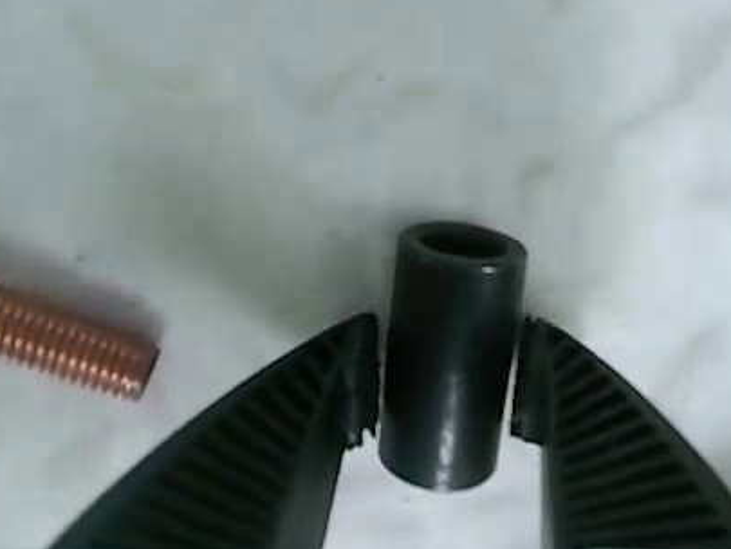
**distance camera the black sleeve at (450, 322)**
Looks like 10.7 cm.

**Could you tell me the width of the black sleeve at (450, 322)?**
Close to 1.8 cm.

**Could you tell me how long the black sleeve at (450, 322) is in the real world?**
It measures roughly 3.8 cm.

